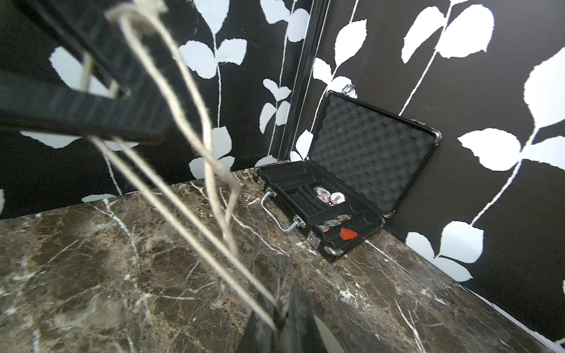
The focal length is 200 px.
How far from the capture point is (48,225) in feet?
1.002

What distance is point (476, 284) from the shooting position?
0.434m

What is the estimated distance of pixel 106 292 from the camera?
25.4cm

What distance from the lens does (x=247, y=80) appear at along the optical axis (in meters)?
0.529

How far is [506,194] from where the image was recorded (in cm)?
37.7

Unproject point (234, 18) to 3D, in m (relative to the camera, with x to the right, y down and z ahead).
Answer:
(-0.101, -0.338, 0.439)

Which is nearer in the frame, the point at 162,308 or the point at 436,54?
the point at 162,308

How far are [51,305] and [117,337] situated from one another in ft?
0.293

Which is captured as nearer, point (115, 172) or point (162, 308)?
point (162, 308)

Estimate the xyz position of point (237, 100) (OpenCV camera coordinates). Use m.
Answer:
(-0.114, -0.205, 0.539)

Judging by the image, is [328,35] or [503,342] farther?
[328,35]

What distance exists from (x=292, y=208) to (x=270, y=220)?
0.055 m

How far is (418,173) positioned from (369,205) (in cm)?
13.0

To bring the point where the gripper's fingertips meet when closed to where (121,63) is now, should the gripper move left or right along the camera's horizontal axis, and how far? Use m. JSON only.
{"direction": "left", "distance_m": 0.048}

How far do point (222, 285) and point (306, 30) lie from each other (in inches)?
25.30

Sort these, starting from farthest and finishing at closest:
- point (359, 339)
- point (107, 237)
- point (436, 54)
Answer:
1. point (436, 54)
2. point (107, 237)
3. point (359, 339)

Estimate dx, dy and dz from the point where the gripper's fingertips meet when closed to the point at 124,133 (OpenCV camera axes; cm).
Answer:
(-4.9, -6.5, -3.4)

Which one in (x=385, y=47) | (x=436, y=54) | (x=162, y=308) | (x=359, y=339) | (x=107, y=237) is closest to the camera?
(x=162, y=308)

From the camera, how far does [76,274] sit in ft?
0.858

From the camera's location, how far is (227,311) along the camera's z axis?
272 mm

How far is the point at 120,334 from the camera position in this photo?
22.4cm

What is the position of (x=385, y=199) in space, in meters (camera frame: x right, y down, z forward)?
(0.262, 0.042, 0.491)

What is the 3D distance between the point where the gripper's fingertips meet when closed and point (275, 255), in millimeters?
282

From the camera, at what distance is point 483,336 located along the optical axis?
338 millimetres

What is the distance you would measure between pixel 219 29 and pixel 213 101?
142 mm

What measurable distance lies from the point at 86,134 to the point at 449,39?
572mm

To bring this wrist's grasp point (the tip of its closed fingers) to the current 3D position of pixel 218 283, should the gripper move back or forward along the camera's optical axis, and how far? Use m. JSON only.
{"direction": "forward", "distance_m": 0.205}
